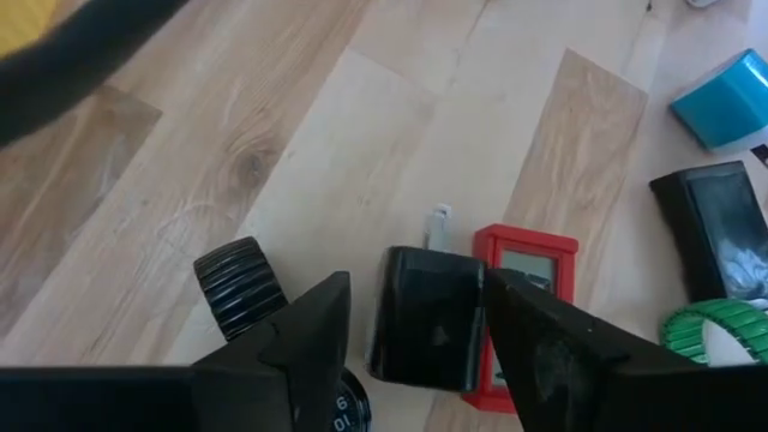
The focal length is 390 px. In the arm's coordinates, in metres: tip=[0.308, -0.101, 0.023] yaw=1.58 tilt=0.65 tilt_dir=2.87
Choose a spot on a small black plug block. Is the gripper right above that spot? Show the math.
Small black plug block: at (426, 317)
Going straight down, the gripper lands at: (418, 288)
Error right in the picture: about 0.002 m
Error up in the picture: about -0.008 m
Picture right, in the arm's axes = (cos(yaw), sin(yaw)) = (cos(1.58), sin(1.58)) = (-0.009, 1.000)
Picture up, in the arm's axes = (-sin(yaw), cos(yaw)) = (-1.000, -0.009)
Move = error right * picture right + error up * picture up = 0.002 * (-0.009, 1.000) + (-0.008) * (-1.000, -0.009) = (0.008, 0.002) m
Target = tip + move = (0.308, -0.101) + (0.008, 0.002) = (0.316, -0.099) m
Distance to move = sqrt(0.008^2 + 0.002^2) = 0.008 m
Lined up (within 0.02 m)? 0.008 < 0.02, so yes
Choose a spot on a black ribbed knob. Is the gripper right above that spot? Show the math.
Black ribbed knob: at (241, 282)
Going straight down, the gripper lands at: (418, 288)
Error right in the picture: about -0.050 m
Error up in the picture: about 0.001 m
Picture right, in the arm's axes = (cos(yaw), sin(yaw)) = (cos(1.58), sin(1.58)) = (-0.009, 1.000)
Picture up, in the arm's axes = (-sin(yaw), cos(yaw)) = (-1.000, -0.009)
Move = error right * picture right + error up * picture up = -0.050 * (-0.009, 1.000) + 0.001 * (-1.000, -0.009) = (-0.001, -0.050) m
Target = tip + move = (0.308, -0.101) + (-0.001, -0.050) = (0.307, -0.151) m
Distance to move = sqrt((-0.001)^2 + (-0.050)^2) = 0.050 m
Lined up (within 0.02 m)? 0.050 >= 0.02, so no
